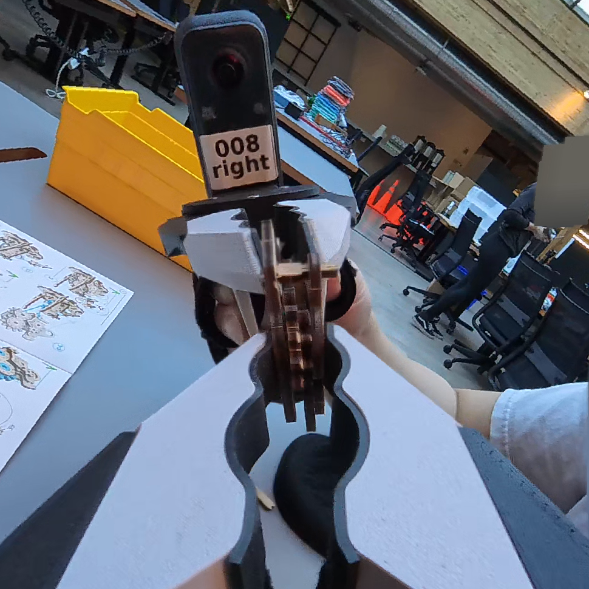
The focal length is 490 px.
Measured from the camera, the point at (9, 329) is 342 mm away.
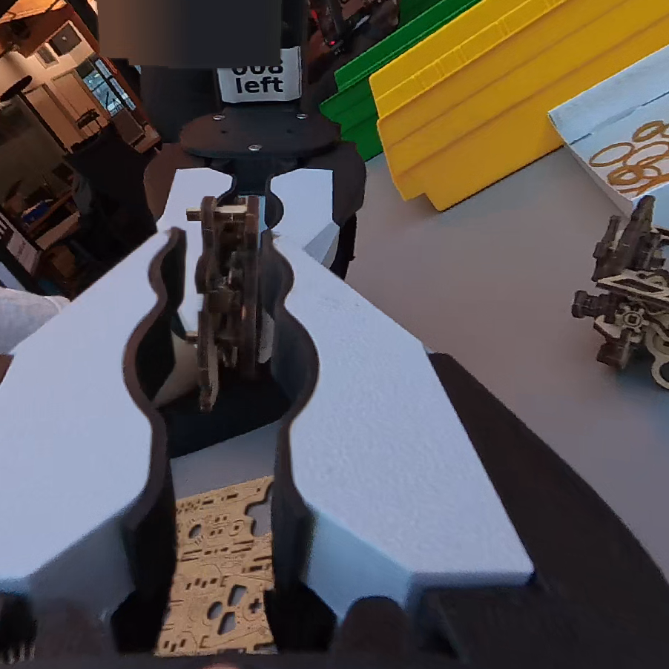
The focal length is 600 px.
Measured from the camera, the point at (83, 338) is 92 mm away.
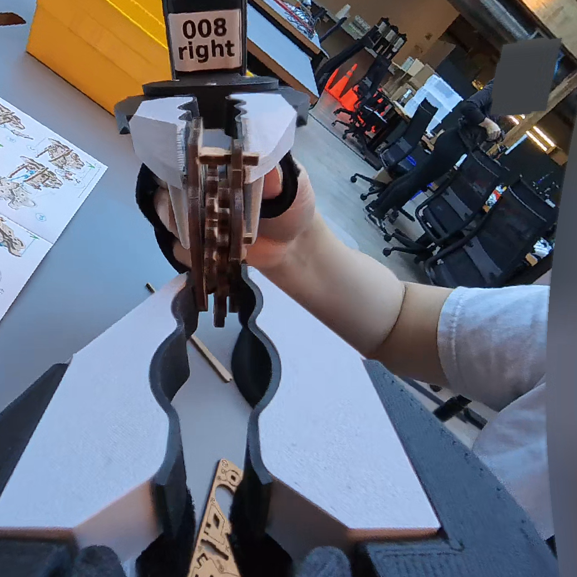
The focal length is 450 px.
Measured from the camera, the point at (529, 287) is 434 mm away.
